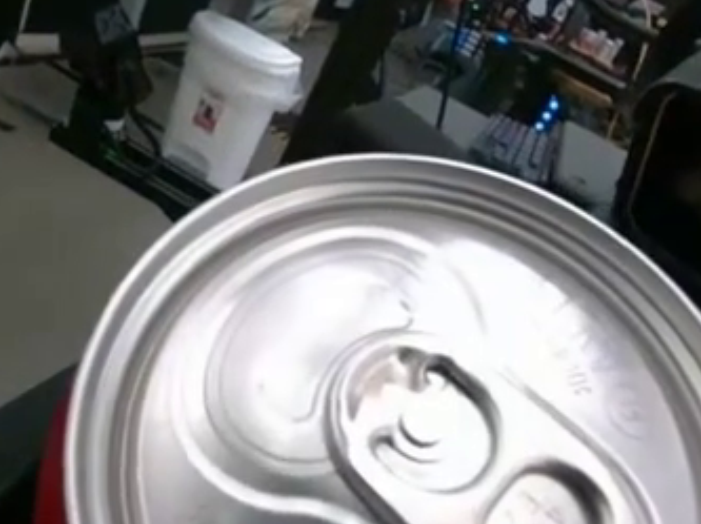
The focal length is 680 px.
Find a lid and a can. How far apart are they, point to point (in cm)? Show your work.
Lid: pixel (262, 53), depth: about 229.4 cm
Can: pixel (417, 419), depth: about 6.4 cm
Offset in the image plane: about 65.8 cm
Depth offset = 229.4 - 6.4 = 223.0 cm
Distance = sqrt(offset in the image plane^2 + depth offset^2) = sqrt(65.8^2 + 223.0^2) = 232.5 cm
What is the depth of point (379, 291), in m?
0.073
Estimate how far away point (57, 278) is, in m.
1.863
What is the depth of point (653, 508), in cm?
6.4
